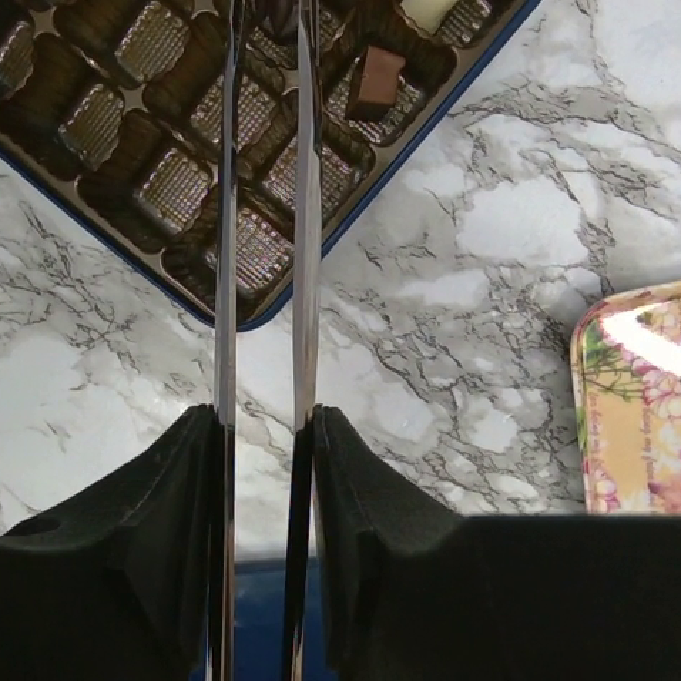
To line up with the gripper, the dark blue gridded box @ 94,96 must be moved to the right in this image.
Carrying the dark blue gridded box @ 94,96 to the floral tray @ 658,349 means a horizontal move to the right in the frame.
